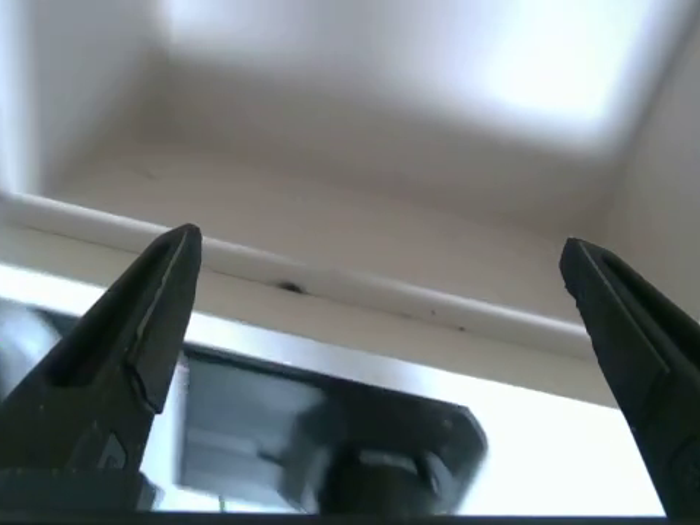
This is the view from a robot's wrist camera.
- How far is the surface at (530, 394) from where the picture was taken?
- I'd say 0.209 meters.
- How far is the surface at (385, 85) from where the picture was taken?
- I'd say 0.328 meters.
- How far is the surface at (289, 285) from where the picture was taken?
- I'd say 0.231 meters.
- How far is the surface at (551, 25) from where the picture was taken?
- I'd say 0.305 meters.
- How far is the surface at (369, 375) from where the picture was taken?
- I'd say 0.211 meters.
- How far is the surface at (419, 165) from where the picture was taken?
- I'd say 0.346 meters.
